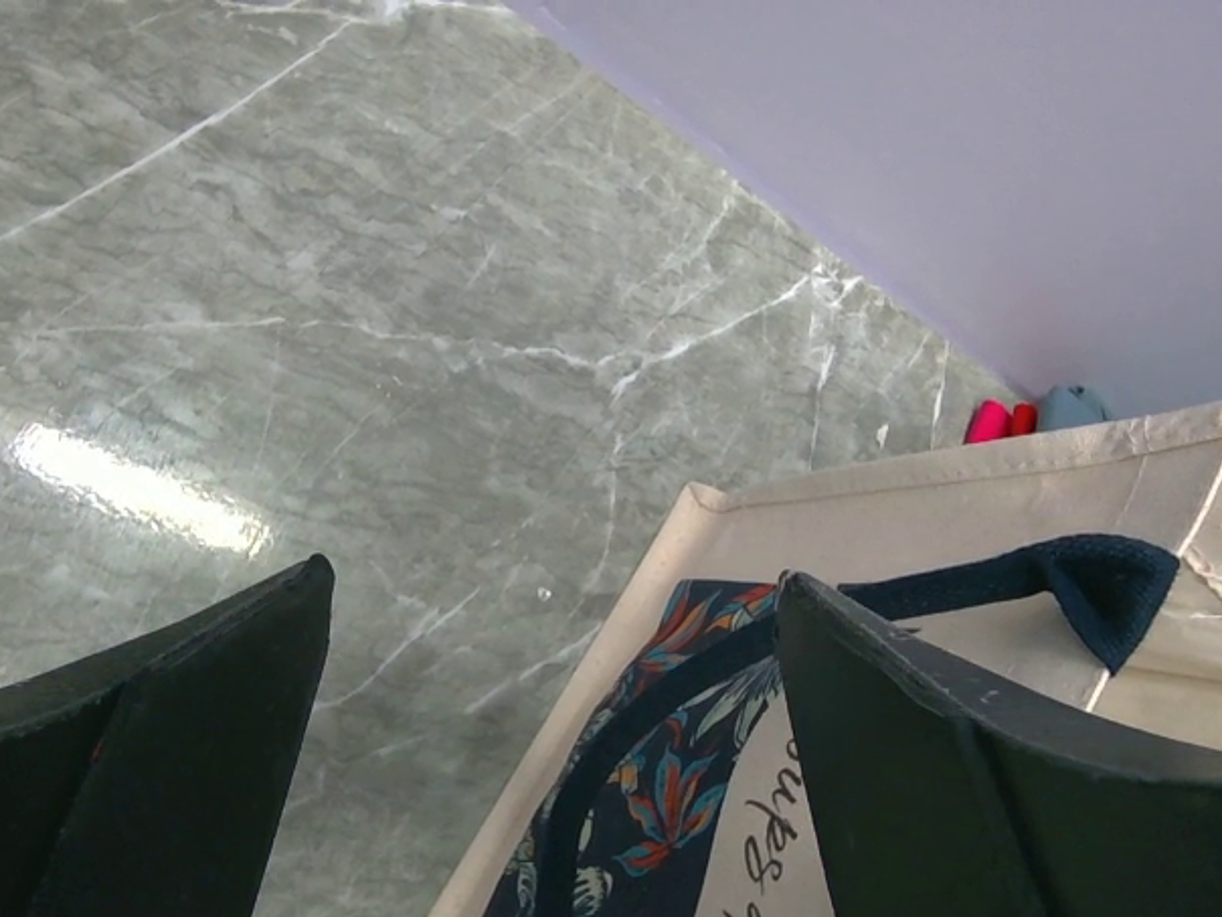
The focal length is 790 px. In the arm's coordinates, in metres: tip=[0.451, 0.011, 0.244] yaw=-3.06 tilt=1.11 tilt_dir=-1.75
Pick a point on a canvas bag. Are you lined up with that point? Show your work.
Canvas bag: at (1144, 476)
Going straight down, the gripper lands at: (332, 600)
Error right in the picture ≈ 0.174 m
Error up in the picture ≈ 0.035 m
Picture right, in the arm's axes = (cos(yaw), sin(yaw)) = (cos(-3.06), sin(-3.06)) = (-0.997, -0.082)
Picture up, in the arm's axes = (-sin(yaw), cos(yaw)) = (0.082, -0.997)
Move = error right × picture right + error up × picture up = 0.174 × (-0.997, -0.082) + 0.035 × (0.082, -0.997) = (-0.171, -0.049) m
New position = tip + move = (0.451, 0.011) + (-0.171, -0.049) = (0.280, -0.038) m
Length of the move = √((-0.171)² + (-0.049)²) = 0.178 m
Lined up (within 0.02 m)? 0.178 ≥ 0.02, so no
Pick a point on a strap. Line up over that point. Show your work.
Strap: at (1107, 581)
Going straight down, the gripper lands at: (332, 600)
Error right in the picture ≈ 0.131 m
Error up in the picture ≈ 0.003 m
Picture right, in the arm's axes = (cos(yaw), sin(yaw)) = (cos(-3.06), sin(-3.06)) = (-0.997, -0.082)
Picture up, in the arm's axes = (-sin(yaw), cos(yaw)) = (0.082, -0.997)
Move = error right × picture right + error up × picture up = 0.131 × (-0.997, -0.082) + 0.003 × (0.082, -0.997) = (-0.130, -0.014) m
New position = tip + move = (0.451, 0.011) + (-0.130, -0.014) = (0.321, -0.003) m
Length of the move = √((-0.130)² + (-0.014)²) = 0.131 m
Lined up already (within 0.02 m)? 0.131 ≥ 0.02, so no
